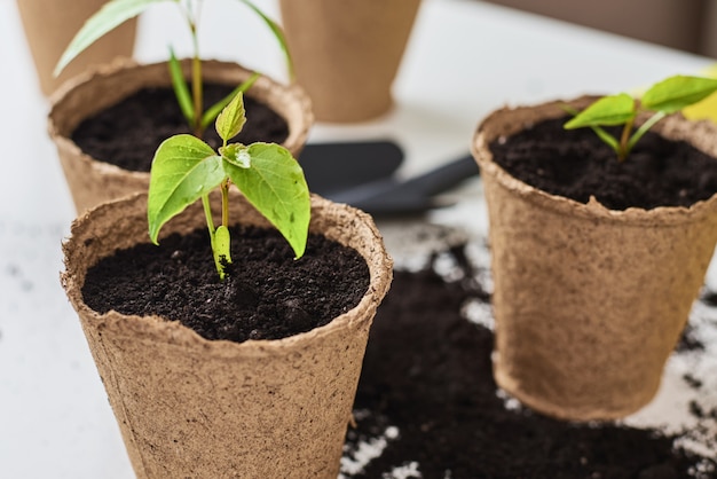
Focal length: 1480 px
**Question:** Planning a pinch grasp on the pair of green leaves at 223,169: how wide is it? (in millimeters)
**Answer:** Something like 42 mm.

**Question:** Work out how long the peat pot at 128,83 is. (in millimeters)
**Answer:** It measures roughly 81 mm.

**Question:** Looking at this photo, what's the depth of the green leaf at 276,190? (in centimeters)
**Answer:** 34.7 cm, roughly.

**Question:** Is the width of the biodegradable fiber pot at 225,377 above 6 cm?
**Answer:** yes

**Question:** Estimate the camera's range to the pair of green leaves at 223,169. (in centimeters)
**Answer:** I'd say 34.5 cm.

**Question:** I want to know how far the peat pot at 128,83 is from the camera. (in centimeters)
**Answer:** 50.0 cm, roughly.

